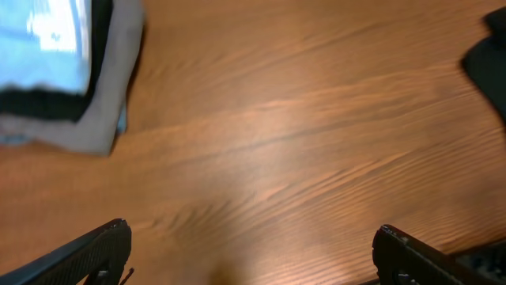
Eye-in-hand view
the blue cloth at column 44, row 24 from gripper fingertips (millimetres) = 437
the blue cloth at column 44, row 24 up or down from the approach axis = up
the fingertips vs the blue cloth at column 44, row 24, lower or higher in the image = lower
